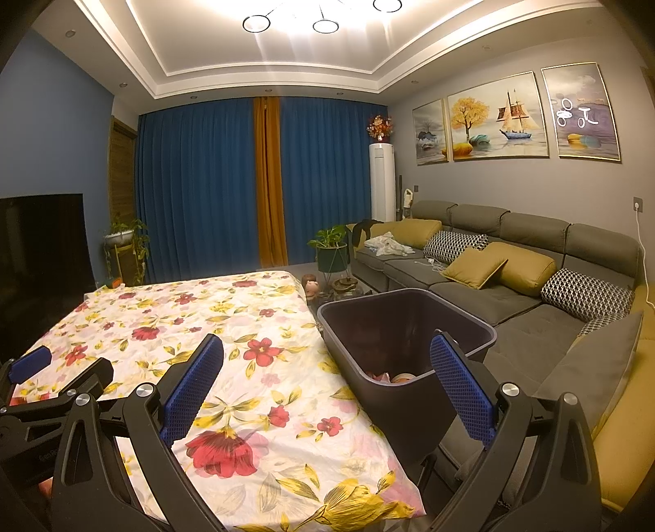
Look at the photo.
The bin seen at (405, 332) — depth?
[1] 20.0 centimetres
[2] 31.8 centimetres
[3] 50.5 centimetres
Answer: 3
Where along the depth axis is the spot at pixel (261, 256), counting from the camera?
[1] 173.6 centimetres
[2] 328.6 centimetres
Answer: 2
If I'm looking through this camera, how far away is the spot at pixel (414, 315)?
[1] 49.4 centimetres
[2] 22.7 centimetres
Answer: 1
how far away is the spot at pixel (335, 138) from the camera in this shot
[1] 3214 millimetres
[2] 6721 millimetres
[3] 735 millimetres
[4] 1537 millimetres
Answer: 1
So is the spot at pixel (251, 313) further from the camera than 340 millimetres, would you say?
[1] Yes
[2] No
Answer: 1
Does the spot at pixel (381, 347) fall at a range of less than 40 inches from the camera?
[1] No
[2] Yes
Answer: 2
